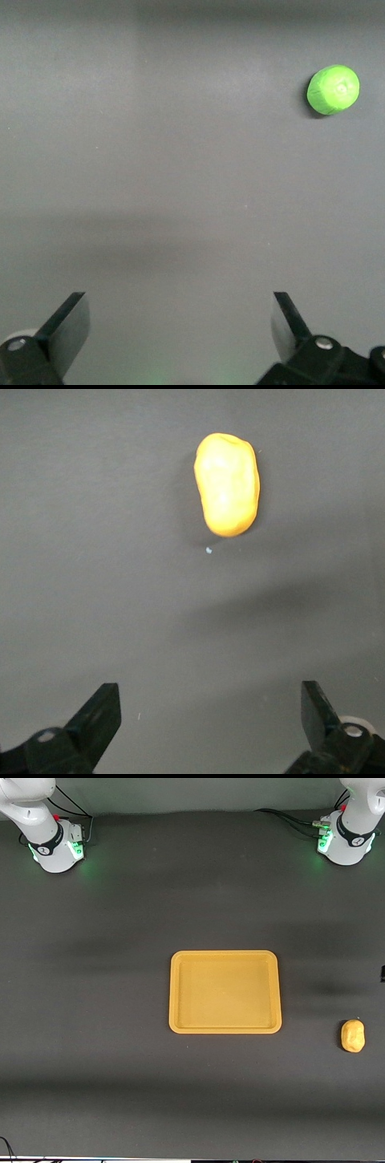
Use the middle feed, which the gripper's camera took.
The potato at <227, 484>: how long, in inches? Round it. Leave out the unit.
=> 4
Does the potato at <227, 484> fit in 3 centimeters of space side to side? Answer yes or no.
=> no
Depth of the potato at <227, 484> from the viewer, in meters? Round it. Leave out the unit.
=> 0.28
